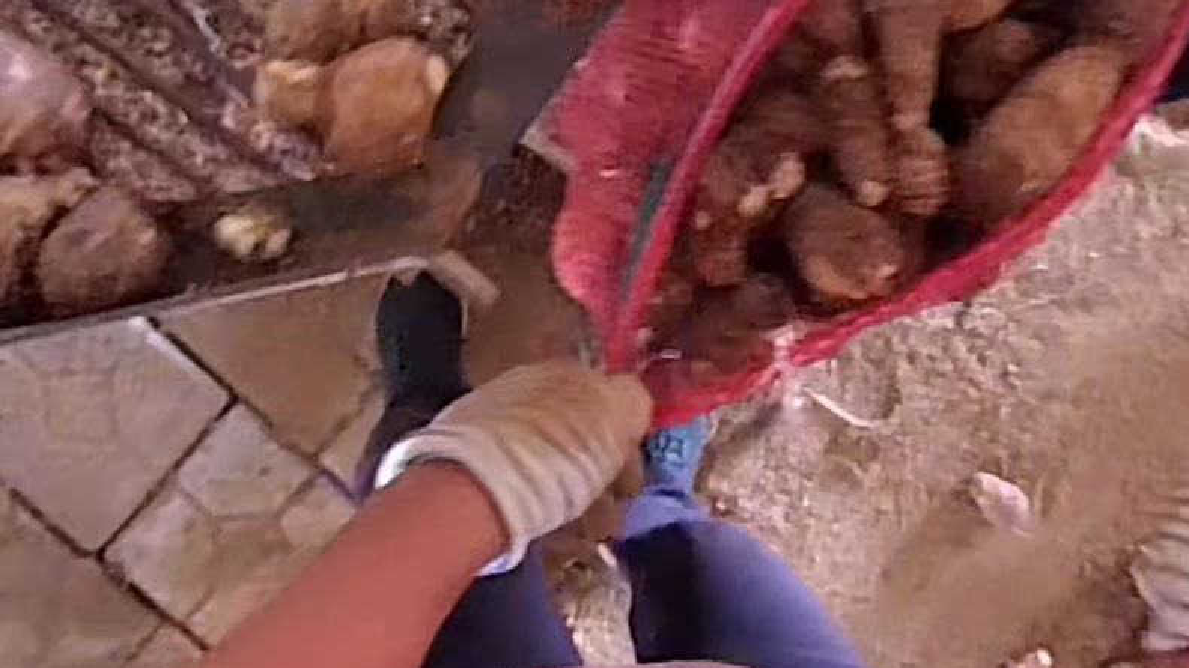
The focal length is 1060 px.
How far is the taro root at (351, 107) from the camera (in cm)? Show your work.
Edges: (254, 92), (444, 92)
Physical size ≈ 6.8 cm
Size in pixels = 444 − 254 = 190 px
Distance from the camera = focal length × physical size ÷ size in pixels = 1060 × 6.8 ÷ 190 = 37.9 cm
